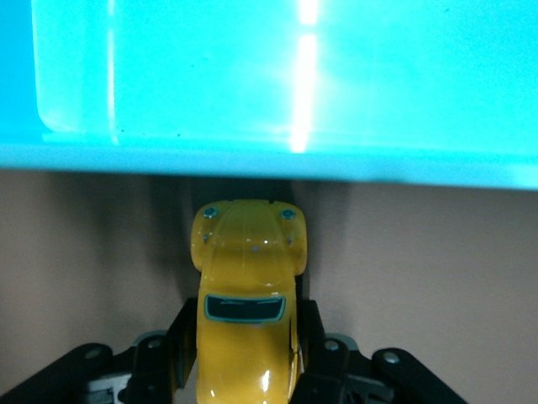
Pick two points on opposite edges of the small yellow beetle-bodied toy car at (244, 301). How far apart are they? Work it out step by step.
Real size ≈ 3.7 cm
Endpoints: (198, 301), (296, 301)
Apparent size = 296 − 198 = 98 px
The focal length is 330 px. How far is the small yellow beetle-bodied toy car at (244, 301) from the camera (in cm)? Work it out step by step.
Depth = focal length × real size / apparent size = 330 × 3.7 / 98 = 12.5 cm
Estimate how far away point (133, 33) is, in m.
0.146
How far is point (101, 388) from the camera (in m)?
0.102
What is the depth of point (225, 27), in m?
0.147
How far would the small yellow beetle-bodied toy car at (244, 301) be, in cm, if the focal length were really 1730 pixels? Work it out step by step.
Depth = focal length × real size / apparent size = 1730 × 3.7 / 98 = 65.3 cm
